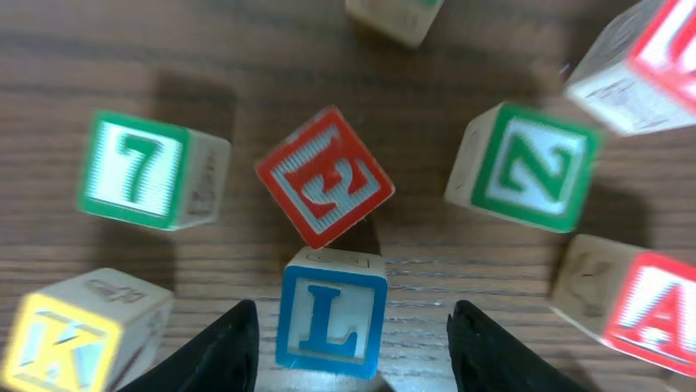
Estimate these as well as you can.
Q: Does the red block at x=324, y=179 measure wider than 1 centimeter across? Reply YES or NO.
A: YES
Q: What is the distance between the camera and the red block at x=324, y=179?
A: 9.8 centimeters, roughly.
